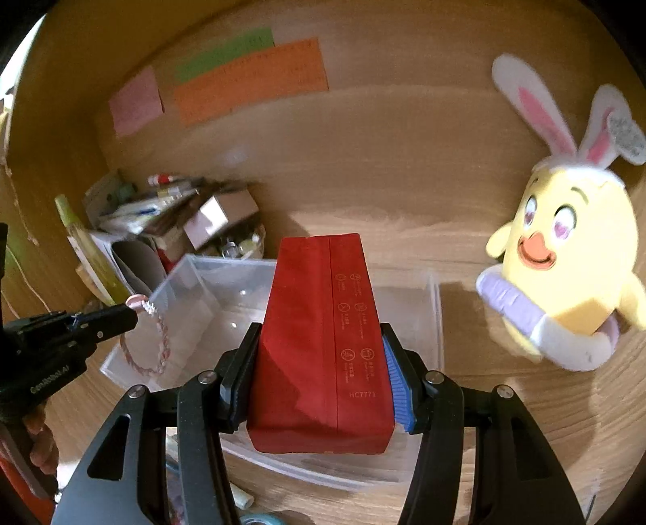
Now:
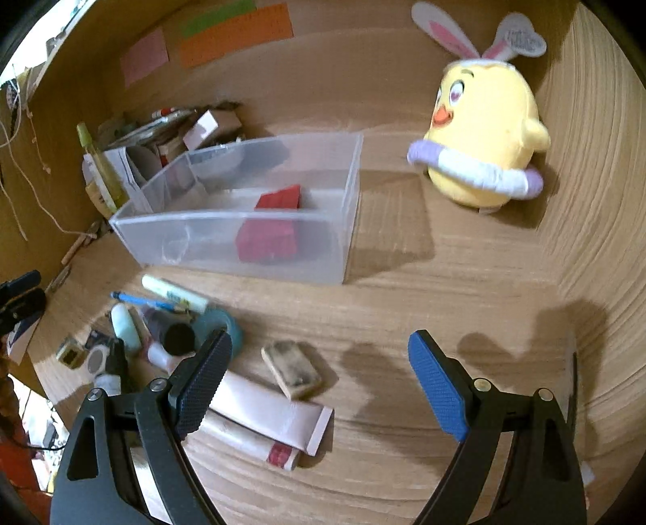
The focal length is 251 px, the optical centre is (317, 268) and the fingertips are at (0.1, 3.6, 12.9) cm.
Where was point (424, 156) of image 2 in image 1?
[514, 316]
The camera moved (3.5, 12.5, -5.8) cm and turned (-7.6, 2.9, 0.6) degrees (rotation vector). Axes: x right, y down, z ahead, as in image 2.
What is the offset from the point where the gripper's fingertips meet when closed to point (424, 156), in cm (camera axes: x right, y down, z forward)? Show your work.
Same point in image 1: (514, 316)
Lens distortion: too large to triangulate
Estimated depth ≈ 21.1 cm
Right of the camera ≈ 10.4 cm
Down from the camera ≈ -11.0 cm
Offset = (right, down, depth) - fingertips = (10.4, -11.0, 21.1) - (0.1, 3.6, 12.9) = (10.3, -14.6, 8.2) cm
Would the fingertips close on that exact spot? no
